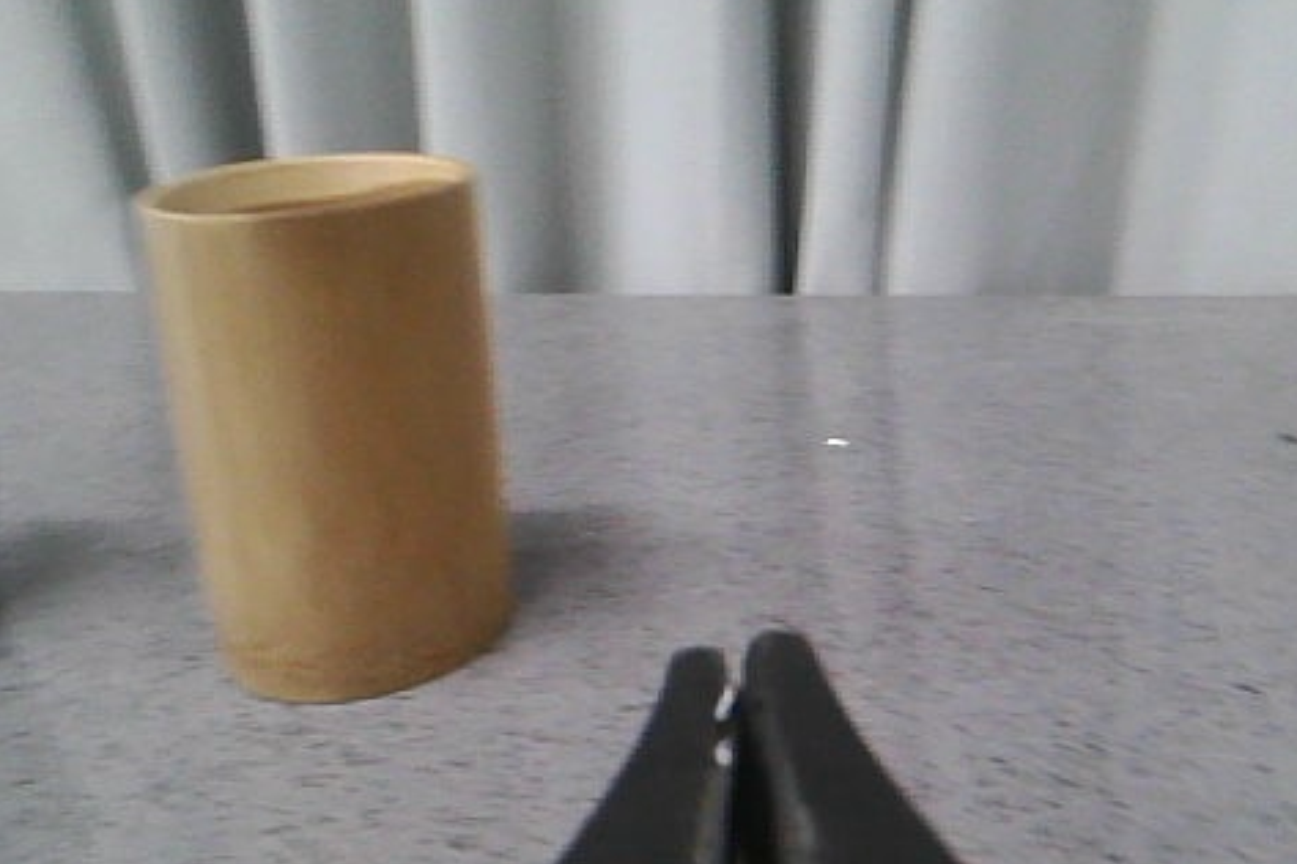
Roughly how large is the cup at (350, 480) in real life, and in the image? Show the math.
Physical span ≈ 14.6 cm
Edge pixels: (301, 160), (383, 691)
Span in the image = √((383 − 301)² + (691 − 160)²) = 537 px
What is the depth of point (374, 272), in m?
0.32
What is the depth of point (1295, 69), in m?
0.64
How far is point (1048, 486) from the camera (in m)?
0.46
